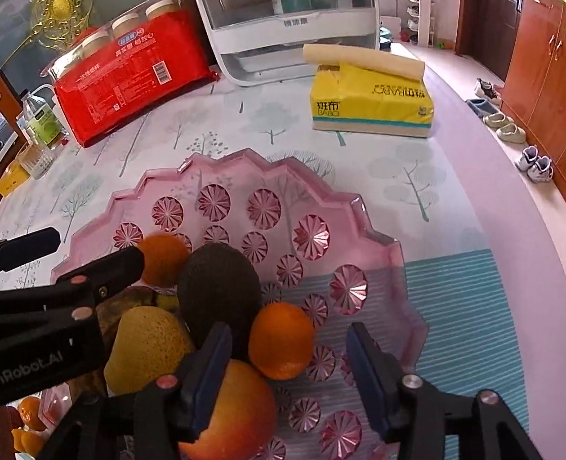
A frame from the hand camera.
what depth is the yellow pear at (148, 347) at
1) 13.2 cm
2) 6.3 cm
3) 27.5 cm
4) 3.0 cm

1

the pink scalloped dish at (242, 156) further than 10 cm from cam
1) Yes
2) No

1

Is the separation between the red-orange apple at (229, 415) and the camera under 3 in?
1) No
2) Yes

1

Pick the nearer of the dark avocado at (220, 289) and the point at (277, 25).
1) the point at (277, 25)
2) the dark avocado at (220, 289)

2

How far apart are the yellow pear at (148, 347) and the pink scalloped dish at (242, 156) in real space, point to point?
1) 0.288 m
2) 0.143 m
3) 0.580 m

2

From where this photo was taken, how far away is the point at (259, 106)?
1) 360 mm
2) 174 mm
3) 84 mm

1

